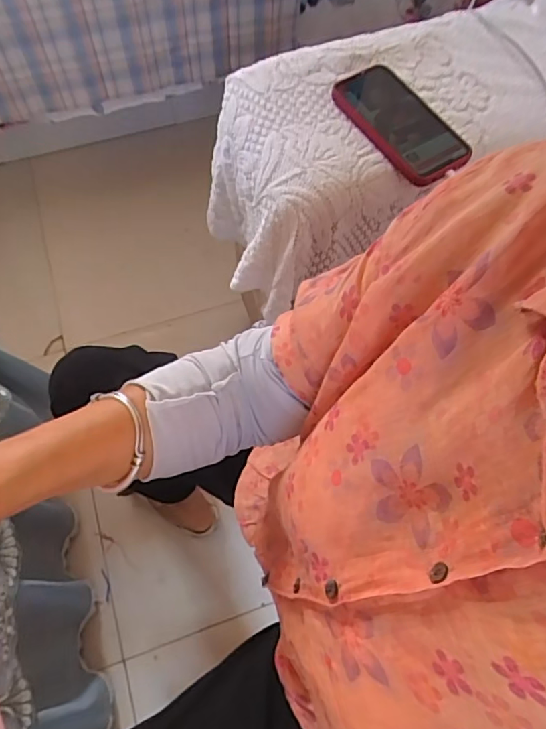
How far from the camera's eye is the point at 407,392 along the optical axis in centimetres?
25.2

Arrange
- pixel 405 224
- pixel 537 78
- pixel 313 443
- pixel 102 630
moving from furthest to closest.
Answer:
pixel 102 630 > pixel 537 78 > pixel 313 443 > pixel 405 224

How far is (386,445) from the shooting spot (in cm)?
26.0

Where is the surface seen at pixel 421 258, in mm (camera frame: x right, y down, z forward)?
(73, -52, 251)

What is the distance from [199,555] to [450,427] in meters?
0.769

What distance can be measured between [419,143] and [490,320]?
40.4cm

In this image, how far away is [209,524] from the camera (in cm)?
88.0

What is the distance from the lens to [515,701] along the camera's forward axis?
0.604 feet

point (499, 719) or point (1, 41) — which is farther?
point (1, 41)

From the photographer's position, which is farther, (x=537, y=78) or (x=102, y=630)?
(x=102, y=630)

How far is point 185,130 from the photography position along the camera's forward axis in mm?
1389

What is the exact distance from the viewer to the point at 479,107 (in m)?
0.595

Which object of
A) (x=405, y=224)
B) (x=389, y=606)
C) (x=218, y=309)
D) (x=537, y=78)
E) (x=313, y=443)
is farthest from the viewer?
(x=218, y=309)

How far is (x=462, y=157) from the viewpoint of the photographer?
0.552 m

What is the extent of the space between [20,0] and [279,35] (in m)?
0.472

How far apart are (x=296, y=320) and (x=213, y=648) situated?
726 millimetres

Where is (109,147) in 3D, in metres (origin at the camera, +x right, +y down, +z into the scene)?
(-0.442, -0.587, 1.378)

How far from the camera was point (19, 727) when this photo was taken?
56.1 cm

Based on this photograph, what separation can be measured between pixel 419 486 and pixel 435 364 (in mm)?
59

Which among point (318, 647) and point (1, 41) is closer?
point (318, 647)

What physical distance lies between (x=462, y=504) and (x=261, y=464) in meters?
0.292

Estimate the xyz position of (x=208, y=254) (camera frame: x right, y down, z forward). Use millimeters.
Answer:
(-158, -270, 1249)

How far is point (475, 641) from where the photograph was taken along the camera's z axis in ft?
0.655
